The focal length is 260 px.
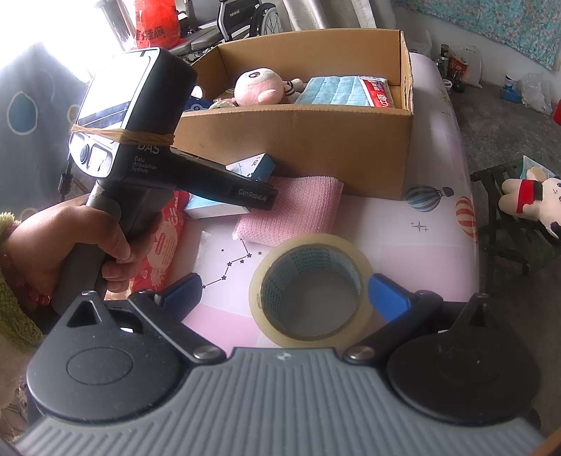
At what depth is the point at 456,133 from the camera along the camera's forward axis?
33.8cm

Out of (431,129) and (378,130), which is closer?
(378,130)

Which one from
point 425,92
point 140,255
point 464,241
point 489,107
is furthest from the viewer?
point 489,107

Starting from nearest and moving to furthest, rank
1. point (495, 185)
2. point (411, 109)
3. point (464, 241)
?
point (411, 109), point (464, 241), point (495, 185)

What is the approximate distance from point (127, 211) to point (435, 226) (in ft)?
0.915

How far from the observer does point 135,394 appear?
0.038m

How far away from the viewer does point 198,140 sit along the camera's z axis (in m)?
0.302

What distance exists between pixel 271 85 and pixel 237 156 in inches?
6.43

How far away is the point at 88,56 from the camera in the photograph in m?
0.964

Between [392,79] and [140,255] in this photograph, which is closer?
[140,255]

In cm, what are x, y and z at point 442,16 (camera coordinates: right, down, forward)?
(86.2, -108.1, 91.2)

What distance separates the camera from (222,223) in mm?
318

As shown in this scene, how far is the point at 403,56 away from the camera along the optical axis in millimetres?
304

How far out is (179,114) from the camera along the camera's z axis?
13.3cm

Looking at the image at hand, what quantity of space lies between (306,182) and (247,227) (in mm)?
80

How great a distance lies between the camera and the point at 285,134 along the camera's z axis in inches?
9.95

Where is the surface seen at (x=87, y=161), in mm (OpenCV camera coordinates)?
(-112, -31, 117)

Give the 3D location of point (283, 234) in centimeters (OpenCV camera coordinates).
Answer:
(0.0, 1.9, 25.6)

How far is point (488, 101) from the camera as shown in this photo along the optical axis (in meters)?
1.028

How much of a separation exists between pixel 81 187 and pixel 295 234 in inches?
57.91

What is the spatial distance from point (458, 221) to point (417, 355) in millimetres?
249

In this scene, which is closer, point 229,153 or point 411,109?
point 411,109

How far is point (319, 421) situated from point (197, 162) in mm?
146
